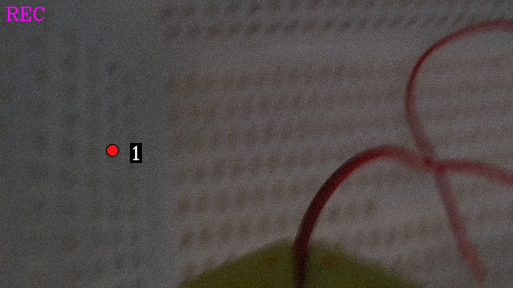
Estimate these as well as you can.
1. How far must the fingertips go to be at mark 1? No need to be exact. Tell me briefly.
4in away.
